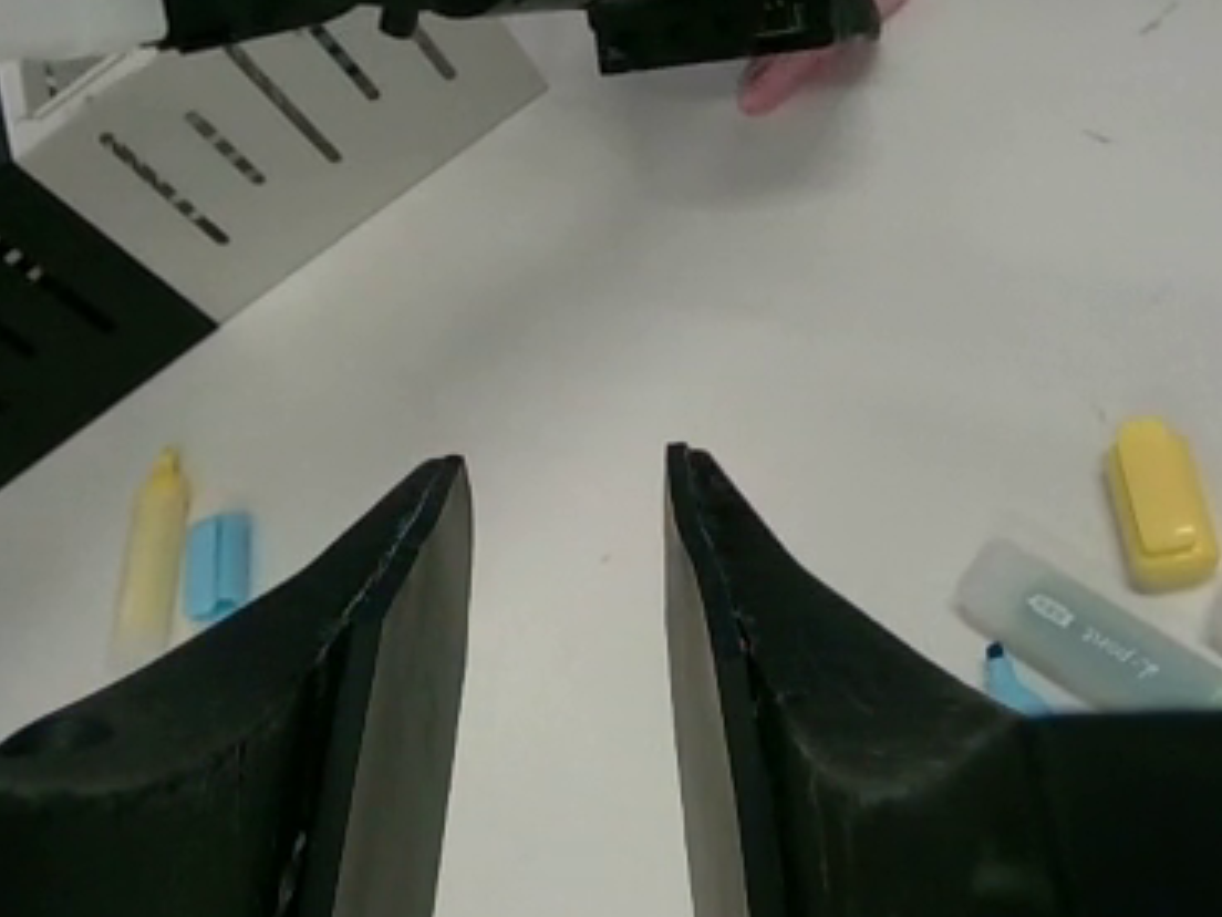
approx. length of the yellow block - 47 millimeters
the yellow block grip opening - 23 millimeters
lens-to-yellow block distance - 360 millimeters
